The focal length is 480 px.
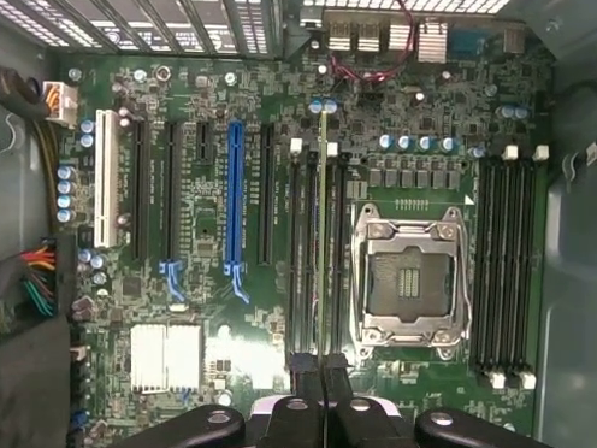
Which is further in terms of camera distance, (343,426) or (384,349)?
(384,349)

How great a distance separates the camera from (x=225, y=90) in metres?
0.306

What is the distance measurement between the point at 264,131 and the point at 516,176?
16.7 cm

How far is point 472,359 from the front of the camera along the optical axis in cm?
31.5

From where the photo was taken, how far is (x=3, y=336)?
0.776 ft

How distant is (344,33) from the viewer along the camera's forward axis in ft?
0.951

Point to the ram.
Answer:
(321, 240)

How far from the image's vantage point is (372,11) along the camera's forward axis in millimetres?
271

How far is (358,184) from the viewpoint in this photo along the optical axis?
311 millimetres

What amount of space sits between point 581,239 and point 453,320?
0.093m

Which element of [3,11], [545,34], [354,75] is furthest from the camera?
[354,75]

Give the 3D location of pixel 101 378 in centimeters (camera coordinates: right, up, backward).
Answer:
(-13.1, -10.3, -31.4)

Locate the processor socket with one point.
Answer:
[412, 283]

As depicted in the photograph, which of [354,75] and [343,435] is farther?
[354,75]

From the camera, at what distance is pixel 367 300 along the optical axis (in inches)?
12.30

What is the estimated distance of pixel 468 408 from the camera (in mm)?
322

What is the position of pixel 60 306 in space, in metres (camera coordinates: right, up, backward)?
(-0.146, -0.051, -0.290)

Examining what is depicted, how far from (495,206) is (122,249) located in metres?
0.247

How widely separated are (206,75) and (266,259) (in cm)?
12.6
